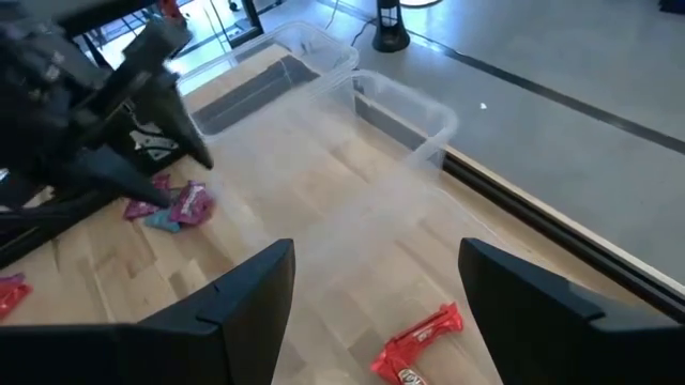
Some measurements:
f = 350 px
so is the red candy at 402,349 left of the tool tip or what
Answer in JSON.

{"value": false}

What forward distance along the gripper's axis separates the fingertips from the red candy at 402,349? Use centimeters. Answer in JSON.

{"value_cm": 20.0}

